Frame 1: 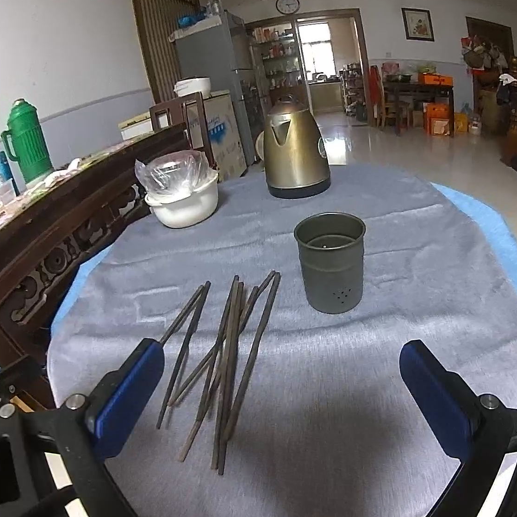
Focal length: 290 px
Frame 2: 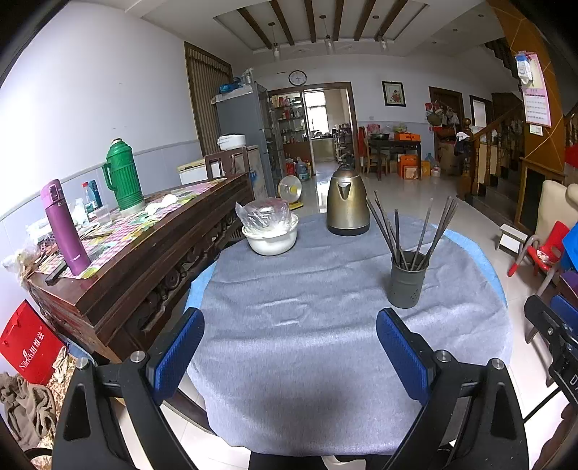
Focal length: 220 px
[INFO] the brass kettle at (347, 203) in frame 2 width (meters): 0.13
